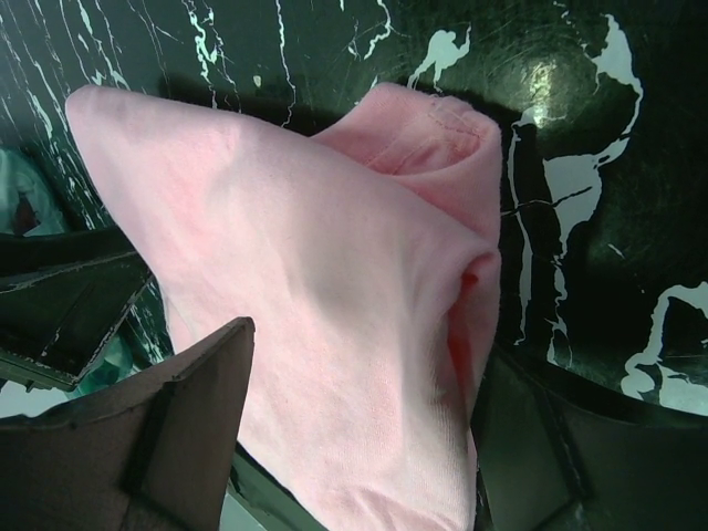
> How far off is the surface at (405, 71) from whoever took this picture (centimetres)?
12.2 cm
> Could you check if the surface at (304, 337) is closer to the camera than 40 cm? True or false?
true
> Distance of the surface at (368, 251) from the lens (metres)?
0.126 m
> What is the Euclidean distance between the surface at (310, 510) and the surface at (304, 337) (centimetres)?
10.8 cm
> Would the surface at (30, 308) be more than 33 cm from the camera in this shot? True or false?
false
